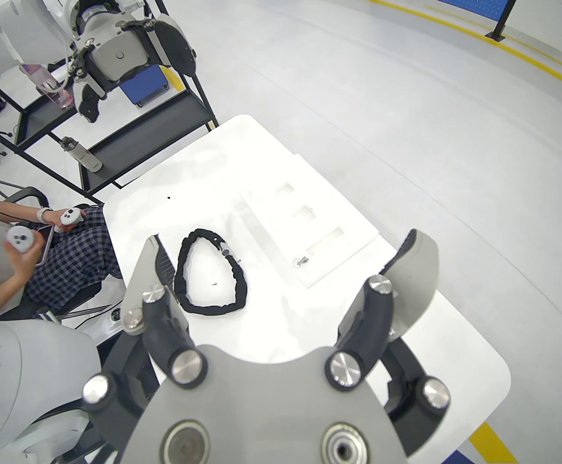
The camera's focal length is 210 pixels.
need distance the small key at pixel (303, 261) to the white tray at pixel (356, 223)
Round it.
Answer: 0.15m
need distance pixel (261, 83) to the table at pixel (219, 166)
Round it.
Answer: 1.47m
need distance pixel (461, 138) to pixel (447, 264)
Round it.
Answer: 0.87m
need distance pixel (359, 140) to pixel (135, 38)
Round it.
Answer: 1.37m
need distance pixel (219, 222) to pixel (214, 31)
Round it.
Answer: 2.82m
